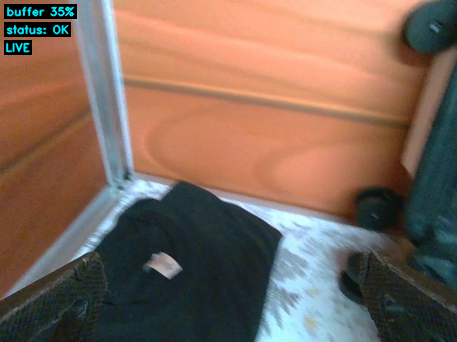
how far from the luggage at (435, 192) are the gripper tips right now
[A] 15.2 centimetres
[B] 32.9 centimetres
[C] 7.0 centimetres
B
